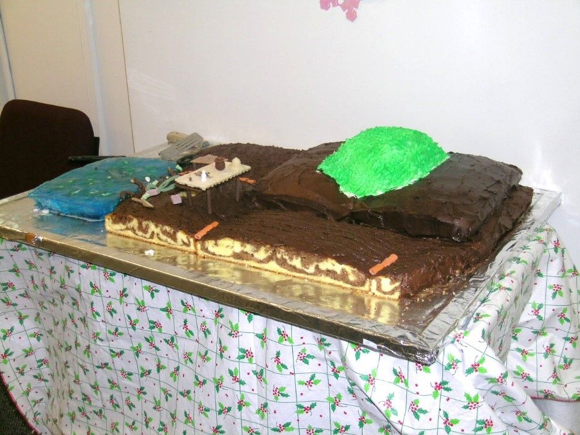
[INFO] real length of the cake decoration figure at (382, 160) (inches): 9.7
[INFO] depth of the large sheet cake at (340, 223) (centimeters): 159.1
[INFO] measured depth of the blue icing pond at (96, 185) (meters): 1.798
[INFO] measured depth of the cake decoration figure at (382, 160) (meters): 1.631
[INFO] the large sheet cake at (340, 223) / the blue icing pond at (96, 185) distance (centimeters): 55.7
